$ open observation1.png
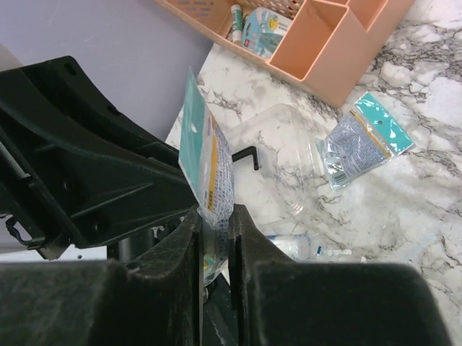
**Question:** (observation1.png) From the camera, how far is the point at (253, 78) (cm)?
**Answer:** approx. 48.6 cm

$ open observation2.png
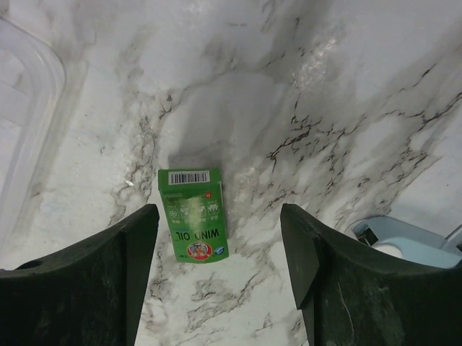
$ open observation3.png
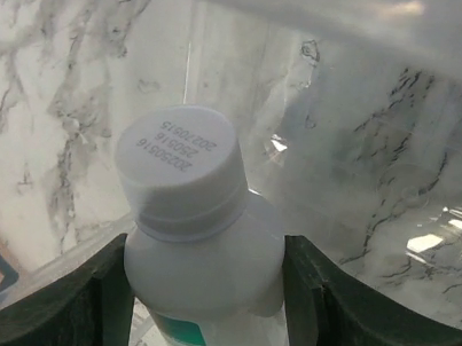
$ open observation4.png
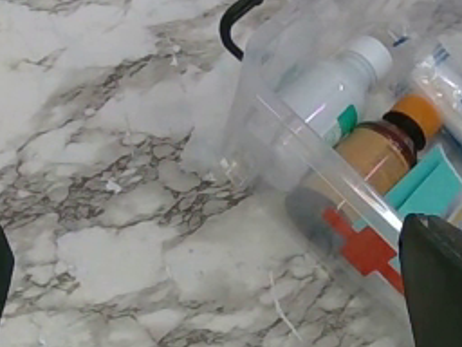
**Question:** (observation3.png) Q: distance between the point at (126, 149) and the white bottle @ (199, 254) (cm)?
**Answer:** approx. 3.2 cm

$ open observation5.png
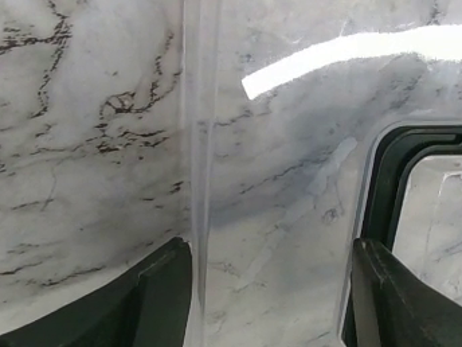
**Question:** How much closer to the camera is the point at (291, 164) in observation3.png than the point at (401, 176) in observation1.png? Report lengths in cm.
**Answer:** 12.3 cm

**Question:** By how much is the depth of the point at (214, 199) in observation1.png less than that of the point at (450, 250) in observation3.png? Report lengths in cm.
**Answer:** 2.6 cm

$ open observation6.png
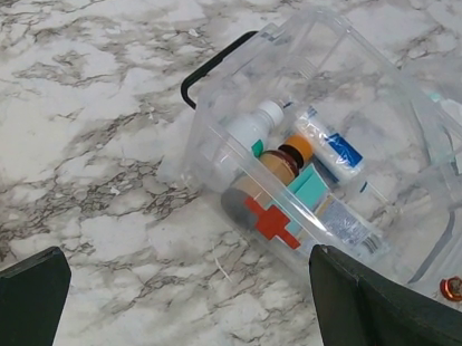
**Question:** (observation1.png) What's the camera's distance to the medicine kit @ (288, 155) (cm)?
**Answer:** approx. 40.5 cm

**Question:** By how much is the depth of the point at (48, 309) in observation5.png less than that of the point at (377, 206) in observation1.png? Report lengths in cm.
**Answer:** 15.3 cm

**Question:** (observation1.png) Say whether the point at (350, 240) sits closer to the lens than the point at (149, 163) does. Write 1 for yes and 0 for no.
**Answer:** 0

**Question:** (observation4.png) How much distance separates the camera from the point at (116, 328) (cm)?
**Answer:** approx. 37.7 cm

